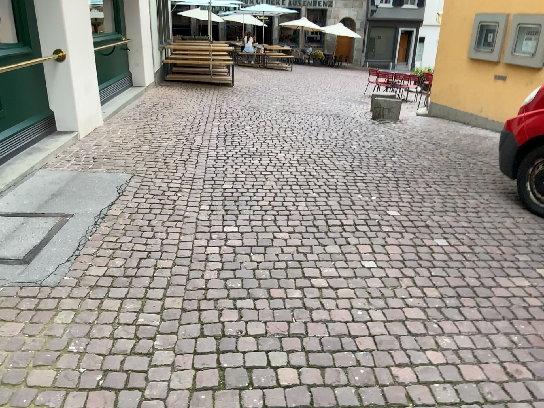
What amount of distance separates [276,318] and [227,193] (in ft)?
6.38

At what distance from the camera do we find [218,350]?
2178 mm

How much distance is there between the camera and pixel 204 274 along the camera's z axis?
2840mm

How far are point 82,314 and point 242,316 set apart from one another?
0.83 meters

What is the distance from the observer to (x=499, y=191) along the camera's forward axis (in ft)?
15.1

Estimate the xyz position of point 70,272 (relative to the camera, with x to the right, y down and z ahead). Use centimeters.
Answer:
(-119, 41, 273)

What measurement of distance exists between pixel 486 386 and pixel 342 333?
691 mm

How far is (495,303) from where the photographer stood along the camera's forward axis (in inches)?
107

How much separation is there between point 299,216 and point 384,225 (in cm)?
70

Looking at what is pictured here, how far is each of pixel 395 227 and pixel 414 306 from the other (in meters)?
1.13

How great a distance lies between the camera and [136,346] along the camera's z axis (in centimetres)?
217

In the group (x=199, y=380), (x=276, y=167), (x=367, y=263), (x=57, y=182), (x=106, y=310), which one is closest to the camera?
(x=199, y=380)

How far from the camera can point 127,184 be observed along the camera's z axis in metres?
4.22

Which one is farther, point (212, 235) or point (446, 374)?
point (212, 235)

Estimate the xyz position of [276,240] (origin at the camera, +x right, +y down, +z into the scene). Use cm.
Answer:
(6, 27, 334)

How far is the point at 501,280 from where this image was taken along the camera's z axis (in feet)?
9.85

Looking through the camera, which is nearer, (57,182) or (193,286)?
(193,286)

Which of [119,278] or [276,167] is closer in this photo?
[119,278]

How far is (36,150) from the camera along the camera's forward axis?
4746 millimetres

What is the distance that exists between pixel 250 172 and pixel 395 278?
2.25 metres

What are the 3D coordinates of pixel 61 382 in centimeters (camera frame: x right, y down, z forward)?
(-88, 76, 192)

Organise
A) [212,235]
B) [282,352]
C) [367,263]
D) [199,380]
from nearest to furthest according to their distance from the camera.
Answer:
[199,380]
[282,352]
[367,263]
[212,235]

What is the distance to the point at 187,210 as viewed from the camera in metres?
3.78
